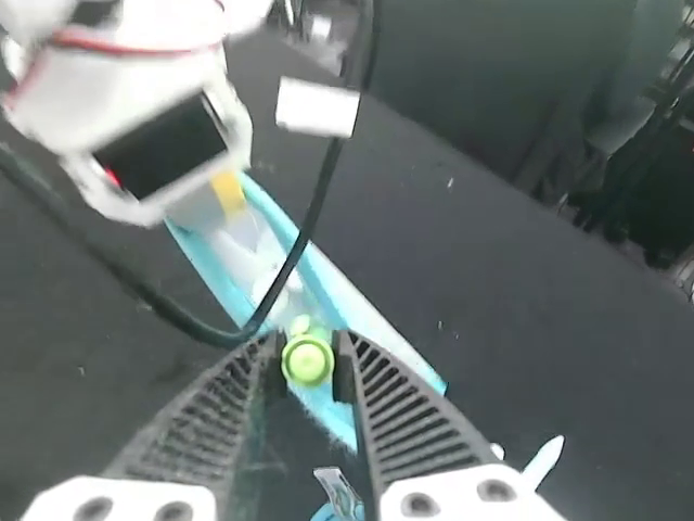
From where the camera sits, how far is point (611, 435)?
328 millimetres

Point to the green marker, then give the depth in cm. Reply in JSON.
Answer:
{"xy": [306, 359], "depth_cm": 12.2}

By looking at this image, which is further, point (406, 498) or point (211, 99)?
point (211, 99)

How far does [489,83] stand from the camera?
29.51 inches

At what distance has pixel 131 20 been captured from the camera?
0.397 feet

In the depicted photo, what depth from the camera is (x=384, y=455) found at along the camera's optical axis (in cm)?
8.7

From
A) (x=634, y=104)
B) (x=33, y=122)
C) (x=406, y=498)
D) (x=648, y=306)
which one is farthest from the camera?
(x=634, y=104)

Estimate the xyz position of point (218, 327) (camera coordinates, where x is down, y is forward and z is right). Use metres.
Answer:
(0.045, 0.329, -0.093)

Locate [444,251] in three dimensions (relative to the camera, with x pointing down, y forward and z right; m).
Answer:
(-0.008, 0.409, 0.073)

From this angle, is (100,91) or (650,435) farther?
(650,435)

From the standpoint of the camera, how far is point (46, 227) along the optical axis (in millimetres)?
354

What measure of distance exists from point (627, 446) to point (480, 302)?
13.5cm

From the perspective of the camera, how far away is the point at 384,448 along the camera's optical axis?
3.47 inches

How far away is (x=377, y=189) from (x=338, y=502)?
0.866 feet

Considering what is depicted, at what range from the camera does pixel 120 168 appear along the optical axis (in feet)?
0.458

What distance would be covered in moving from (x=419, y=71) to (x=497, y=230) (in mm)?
470

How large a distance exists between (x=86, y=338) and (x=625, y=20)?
687mm

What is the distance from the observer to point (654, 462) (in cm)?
32.1
